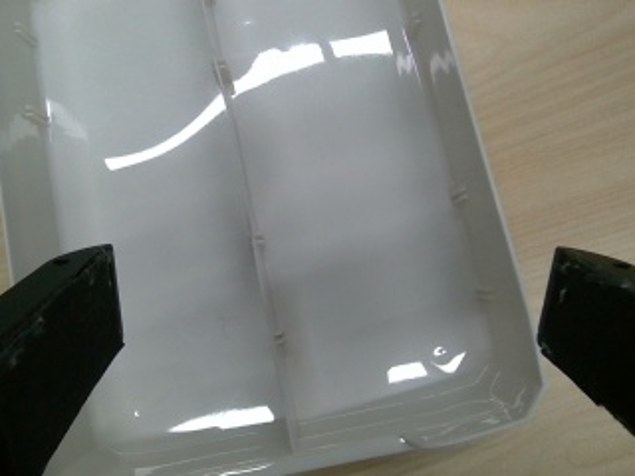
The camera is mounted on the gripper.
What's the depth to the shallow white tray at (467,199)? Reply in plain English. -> Along the camera's viewing axis, the shallow white tray at (467,199) is 7.0 inches out.
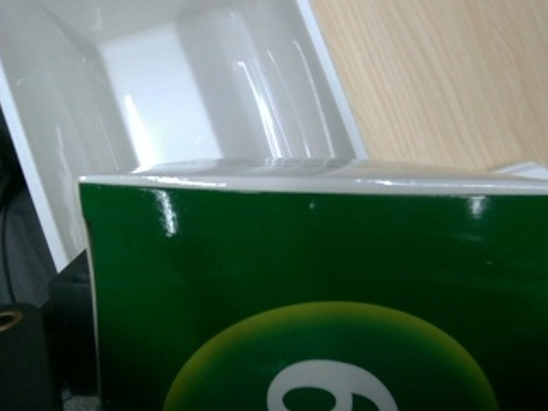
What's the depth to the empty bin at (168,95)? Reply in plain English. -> Along the camera's viewing axis, the empty bin at (168,95) is 13.2 inches out.
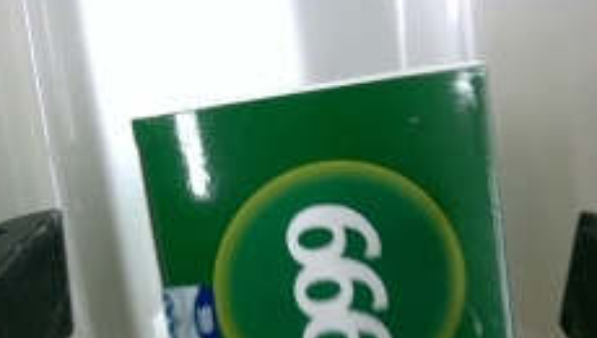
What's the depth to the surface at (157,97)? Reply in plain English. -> Along the camera's viewing axis, the surface at (157,97) is 7.8 inches out.
